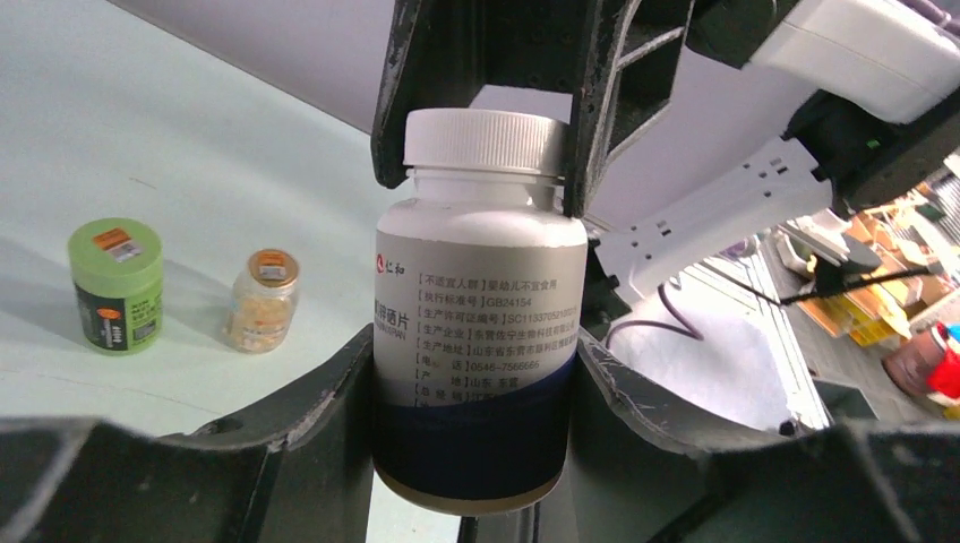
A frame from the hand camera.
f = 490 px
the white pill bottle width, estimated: 0.048 metres
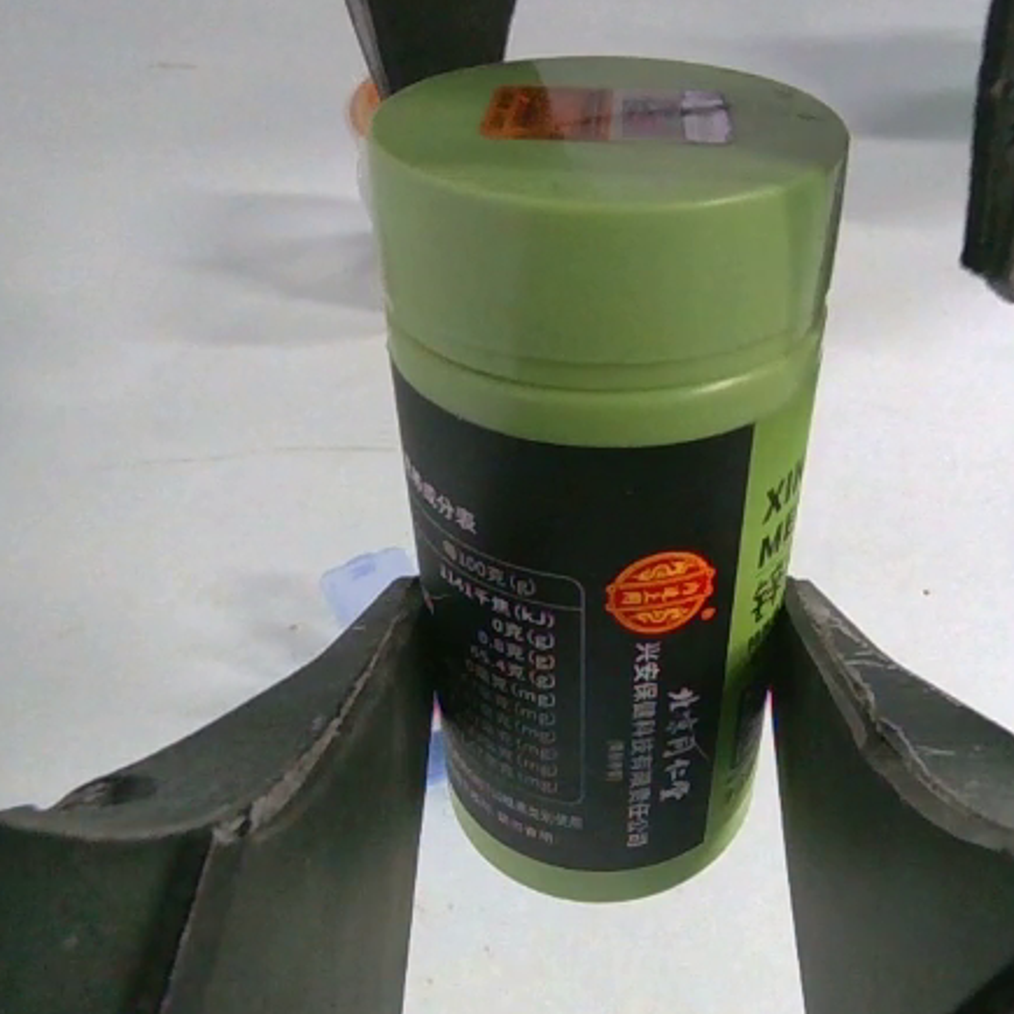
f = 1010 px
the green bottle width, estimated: 0.044 metres
